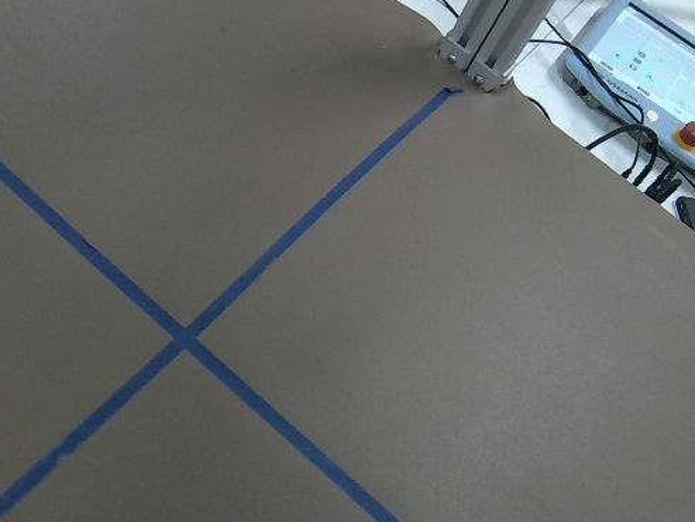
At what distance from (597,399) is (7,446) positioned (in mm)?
401

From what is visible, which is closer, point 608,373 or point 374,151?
point 608,373

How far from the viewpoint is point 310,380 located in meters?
0.439

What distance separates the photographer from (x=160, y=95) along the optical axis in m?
0.528

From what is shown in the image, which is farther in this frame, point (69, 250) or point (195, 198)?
point (195, 198)

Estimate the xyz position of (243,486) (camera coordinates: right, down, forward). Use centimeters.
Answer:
(-6.4, 13.7, 39.3)

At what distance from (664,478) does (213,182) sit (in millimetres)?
396

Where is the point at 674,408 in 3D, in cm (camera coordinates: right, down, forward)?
(25.1, 11.3, 50.5)

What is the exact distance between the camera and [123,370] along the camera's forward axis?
0.409m

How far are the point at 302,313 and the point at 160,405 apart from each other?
116mm

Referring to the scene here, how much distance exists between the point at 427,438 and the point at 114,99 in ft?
1.155

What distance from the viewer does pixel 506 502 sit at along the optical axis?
1.418ft

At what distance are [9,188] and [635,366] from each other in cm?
48.5

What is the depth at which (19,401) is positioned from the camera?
15.10 inches

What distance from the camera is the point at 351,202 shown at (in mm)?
524

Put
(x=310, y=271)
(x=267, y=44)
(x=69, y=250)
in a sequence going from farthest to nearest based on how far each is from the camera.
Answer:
(x=267, y=44), (x=310, y=271), (x=69, y=250)

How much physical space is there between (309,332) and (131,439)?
0.448 feet

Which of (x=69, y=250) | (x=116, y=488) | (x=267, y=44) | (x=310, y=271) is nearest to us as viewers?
(x=116, y=488)

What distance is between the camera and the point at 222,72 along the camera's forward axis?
55.7 cm

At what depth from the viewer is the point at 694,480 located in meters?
0.477

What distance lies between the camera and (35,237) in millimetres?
439

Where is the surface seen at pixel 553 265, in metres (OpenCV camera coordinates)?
(0.170, 0.004, 0.544)
